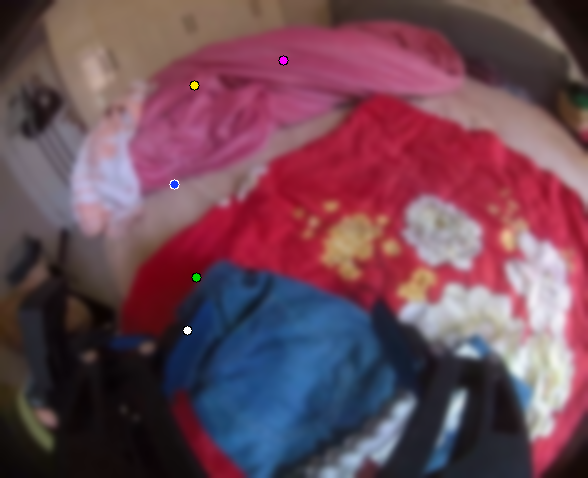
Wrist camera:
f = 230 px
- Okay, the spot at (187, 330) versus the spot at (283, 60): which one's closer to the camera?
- Pretty sure it's the spot at (187, 330).
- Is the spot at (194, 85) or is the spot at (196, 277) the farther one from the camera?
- I think the spot at (194, 85).
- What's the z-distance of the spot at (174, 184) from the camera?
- I'd say 461 mm.
